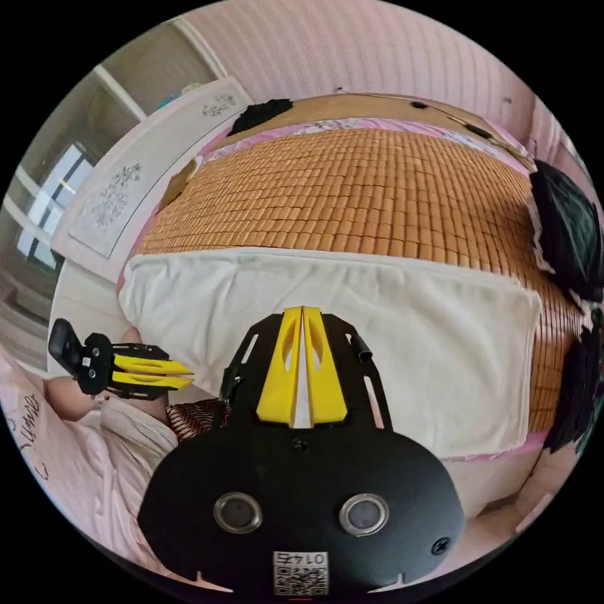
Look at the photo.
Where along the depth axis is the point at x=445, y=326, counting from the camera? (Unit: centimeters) About 20.5 centimeters
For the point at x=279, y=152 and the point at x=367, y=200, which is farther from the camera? The point at x=279, y=152
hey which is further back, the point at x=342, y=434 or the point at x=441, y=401 The point at x=441, y=401
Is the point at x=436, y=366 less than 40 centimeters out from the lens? Yes
